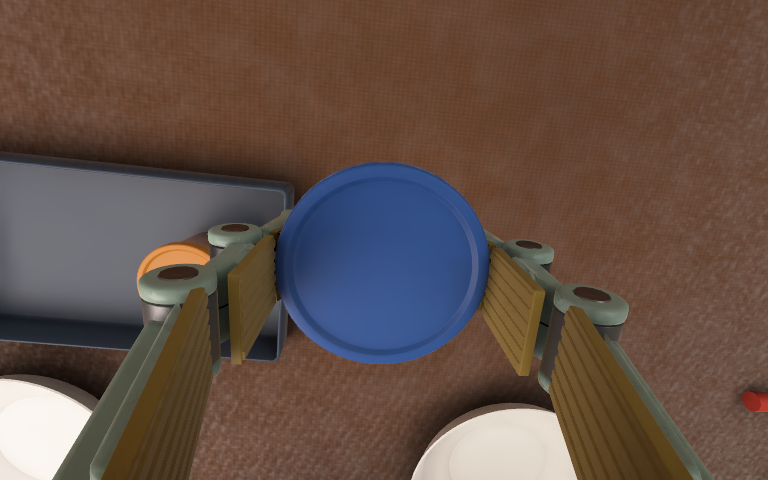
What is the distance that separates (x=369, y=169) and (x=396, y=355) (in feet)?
0.269

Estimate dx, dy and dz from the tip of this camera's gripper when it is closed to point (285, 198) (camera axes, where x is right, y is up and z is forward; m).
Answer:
(-0.098, 0.050, 0.216)

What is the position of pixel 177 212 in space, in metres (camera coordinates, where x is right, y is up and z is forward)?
(-0.232, 0.031, 0.464)

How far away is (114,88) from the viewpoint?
0.427 meters

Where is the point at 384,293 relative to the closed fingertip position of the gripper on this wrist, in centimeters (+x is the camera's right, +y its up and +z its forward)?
(0.2, -1.4, -2.6)

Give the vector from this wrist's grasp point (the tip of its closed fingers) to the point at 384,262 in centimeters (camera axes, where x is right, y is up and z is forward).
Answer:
(0.2, -0.1, -3.0)

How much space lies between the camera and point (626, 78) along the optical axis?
442mm

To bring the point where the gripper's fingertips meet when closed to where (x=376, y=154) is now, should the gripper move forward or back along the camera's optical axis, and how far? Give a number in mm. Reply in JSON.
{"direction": "forward", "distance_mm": 256}

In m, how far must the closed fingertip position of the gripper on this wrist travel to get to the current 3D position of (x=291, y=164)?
0.290

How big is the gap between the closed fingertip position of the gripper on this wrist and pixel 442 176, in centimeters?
28.5

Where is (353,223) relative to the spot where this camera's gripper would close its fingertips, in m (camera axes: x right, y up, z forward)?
(-0.011, 0.015, -0.035)

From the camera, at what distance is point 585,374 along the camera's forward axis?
0.102 m

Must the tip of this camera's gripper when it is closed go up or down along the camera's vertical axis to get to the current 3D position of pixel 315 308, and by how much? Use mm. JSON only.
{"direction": "down", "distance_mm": 21}

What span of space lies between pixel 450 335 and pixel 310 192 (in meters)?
0.085

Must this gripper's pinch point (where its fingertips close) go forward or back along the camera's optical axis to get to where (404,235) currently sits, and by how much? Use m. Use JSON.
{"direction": "back", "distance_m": 0.033}

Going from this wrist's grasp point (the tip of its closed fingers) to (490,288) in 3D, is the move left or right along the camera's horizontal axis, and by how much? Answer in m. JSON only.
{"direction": "right", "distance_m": 0.046}

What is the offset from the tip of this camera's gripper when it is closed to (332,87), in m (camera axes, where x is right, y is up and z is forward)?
(-0.052, 0.168, 0.234)

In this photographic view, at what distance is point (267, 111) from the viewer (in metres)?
0.439

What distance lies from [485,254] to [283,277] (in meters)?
0.083

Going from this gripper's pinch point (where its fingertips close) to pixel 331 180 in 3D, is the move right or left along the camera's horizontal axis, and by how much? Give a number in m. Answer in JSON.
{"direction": "left", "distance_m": 0.018}
